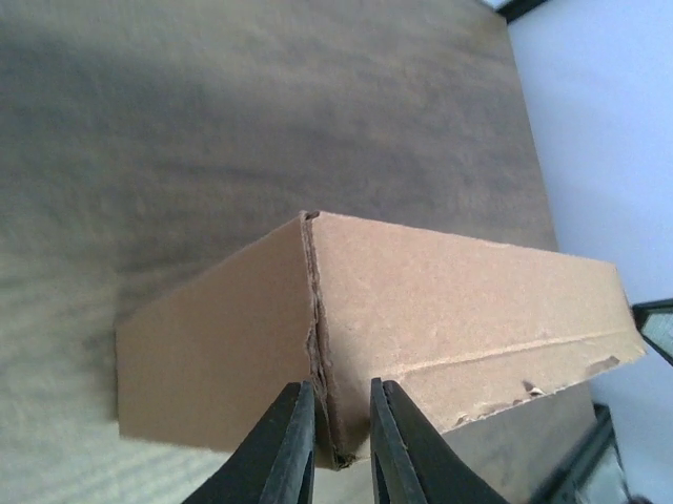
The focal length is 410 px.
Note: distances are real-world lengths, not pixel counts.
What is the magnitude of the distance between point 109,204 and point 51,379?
102 millimetres

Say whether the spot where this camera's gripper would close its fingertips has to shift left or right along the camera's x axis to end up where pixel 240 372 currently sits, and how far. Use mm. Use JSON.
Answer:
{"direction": "left", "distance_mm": 31}

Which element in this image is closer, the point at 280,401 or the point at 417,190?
the point at 280,401

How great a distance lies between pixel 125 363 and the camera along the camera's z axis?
0.219 metres

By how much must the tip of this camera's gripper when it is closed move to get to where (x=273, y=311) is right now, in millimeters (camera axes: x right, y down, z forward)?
(-19, -20, 16)

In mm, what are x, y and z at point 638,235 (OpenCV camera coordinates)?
(477, -32, 652)

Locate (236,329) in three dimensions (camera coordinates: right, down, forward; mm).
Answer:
(-32, 23, 127)

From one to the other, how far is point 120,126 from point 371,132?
240mm

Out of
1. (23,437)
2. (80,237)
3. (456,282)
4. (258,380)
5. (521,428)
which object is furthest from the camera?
(521,428)

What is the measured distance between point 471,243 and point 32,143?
237 millimetres

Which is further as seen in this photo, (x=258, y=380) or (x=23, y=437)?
(x=23, y=437)

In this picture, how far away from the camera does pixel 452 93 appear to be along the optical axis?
0.547 meters

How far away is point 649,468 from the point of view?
0.685 m

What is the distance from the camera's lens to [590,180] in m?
0.693

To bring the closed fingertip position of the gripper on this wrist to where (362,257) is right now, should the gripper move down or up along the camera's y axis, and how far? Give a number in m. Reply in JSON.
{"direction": "up", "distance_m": 0.034}

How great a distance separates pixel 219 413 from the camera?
13.3 centimetres

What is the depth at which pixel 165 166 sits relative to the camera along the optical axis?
0.272 meters

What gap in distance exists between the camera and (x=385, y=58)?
1.508ft

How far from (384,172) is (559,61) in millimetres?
509

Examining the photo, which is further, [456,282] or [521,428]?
[521,428]

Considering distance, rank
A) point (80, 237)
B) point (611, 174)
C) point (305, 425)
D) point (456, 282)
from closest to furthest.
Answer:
point (305, 425) → point (456, 282) → point (80, 237) → point (611, 174)

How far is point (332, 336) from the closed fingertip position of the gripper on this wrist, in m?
0.016

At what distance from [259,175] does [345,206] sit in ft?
0.295

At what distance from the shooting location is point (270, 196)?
32.4 cm

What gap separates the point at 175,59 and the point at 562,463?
2.203ft

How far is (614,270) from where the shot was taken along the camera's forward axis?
272mm

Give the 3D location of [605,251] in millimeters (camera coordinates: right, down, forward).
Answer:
(445, -7, 687)
